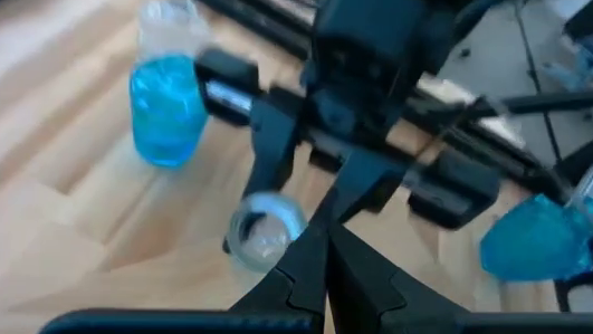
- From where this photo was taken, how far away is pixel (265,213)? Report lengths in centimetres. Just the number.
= 17.8
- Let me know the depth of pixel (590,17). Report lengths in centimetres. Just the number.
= 353.3
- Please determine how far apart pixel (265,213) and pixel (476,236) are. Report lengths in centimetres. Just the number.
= 38.6
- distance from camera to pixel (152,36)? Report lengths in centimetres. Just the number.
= 36.0
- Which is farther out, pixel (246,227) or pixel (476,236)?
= pixel (476,236)
